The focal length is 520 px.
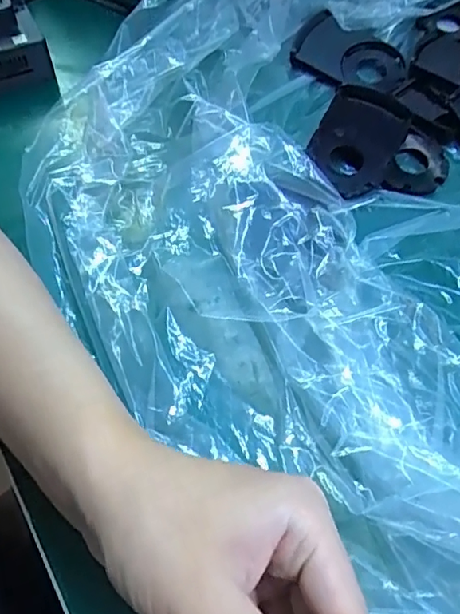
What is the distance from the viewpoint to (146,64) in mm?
374

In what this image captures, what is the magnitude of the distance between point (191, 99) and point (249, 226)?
0.116m

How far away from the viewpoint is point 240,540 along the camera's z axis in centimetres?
17.4

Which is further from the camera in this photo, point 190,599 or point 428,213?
point 428,213

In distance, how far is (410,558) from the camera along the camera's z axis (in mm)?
237

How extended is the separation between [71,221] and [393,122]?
236mm

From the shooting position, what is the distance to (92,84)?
1.185 feet

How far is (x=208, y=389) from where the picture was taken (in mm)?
279

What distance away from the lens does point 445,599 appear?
0.227m

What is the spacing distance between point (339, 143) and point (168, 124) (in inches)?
4.82

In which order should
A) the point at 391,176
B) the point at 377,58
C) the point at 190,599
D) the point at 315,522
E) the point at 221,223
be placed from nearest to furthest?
the point at 190,599, the point at 315,522, the point at 221,223, the point at 391,176, the point at 377,58

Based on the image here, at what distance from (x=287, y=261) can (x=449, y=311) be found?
0.104 m

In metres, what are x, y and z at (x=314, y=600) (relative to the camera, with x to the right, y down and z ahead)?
(0.029, 0.099, 0.176)

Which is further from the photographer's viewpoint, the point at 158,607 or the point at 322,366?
the point at 322,366

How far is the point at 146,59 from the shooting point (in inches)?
14.60

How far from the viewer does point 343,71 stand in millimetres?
423

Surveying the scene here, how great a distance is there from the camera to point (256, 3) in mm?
421

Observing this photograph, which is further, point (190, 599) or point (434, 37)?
point (434, 37)

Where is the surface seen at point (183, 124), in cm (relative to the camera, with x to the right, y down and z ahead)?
(-3.2, -12.6, 36.4)

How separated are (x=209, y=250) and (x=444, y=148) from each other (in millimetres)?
200

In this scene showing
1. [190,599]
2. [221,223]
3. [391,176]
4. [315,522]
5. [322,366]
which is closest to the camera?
[190,599]

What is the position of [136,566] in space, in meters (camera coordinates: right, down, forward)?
(-0.030, 0.084, 0.168)

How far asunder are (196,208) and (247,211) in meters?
0.032
